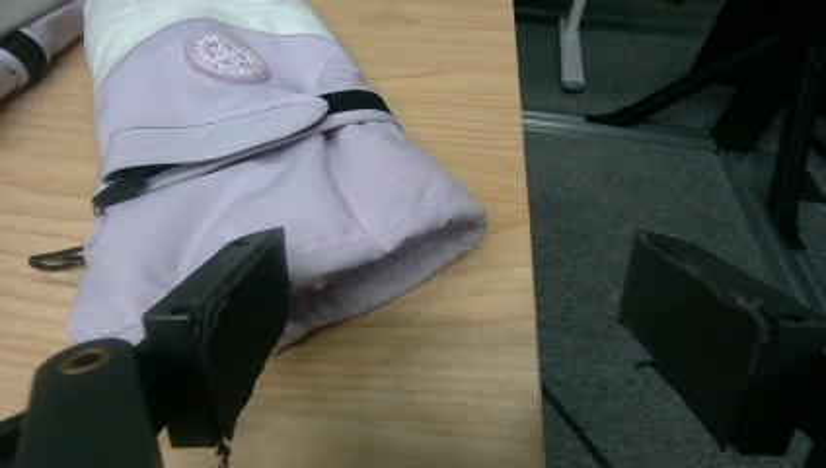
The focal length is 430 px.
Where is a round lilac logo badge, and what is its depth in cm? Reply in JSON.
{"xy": [219, 57], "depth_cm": 16.1}
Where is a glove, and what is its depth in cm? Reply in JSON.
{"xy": [254, 141], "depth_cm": 13.3}
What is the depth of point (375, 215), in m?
0.125
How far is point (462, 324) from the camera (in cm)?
12.9
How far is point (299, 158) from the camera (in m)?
0.136
